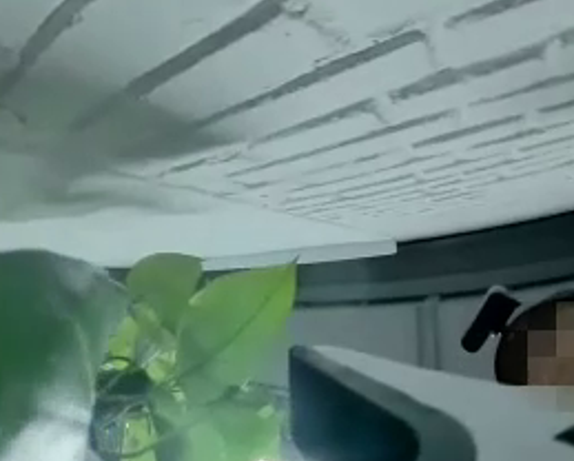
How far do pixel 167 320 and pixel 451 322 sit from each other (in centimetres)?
189.7

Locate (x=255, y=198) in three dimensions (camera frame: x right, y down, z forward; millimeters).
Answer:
(-48, -50, 531)

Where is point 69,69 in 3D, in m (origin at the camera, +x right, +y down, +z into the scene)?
(-0.120, -0.093, 0.150)

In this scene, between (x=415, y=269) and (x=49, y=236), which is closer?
(x=49, y=236)

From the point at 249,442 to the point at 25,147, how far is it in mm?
368

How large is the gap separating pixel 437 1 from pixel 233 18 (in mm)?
107

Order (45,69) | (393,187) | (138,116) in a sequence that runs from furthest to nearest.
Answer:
(393,187)
(138,116)
(45,69)

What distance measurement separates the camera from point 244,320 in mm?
406

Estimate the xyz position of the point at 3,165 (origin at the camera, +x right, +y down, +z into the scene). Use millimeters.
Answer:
(-286, -63, 256)

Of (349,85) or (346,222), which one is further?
(346,222)

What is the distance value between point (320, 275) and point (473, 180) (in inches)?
81.42

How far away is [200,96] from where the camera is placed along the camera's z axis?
21.1 cm

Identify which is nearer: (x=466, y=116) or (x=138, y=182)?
(x=466, y=116)

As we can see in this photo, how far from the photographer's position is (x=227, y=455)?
325 millimetres

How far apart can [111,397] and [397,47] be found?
56.9 cm

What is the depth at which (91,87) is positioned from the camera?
172 millimetres

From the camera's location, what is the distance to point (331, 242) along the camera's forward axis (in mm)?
1726

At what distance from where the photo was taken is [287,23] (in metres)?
0.156

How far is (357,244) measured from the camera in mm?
1796

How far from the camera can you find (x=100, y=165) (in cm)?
30.3

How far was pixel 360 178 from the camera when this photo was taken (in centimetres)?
49.2

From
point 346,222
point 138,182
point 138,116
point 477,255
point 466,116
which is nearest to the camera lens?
point 138,116

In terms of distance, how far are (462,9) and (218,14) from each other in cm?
13.3
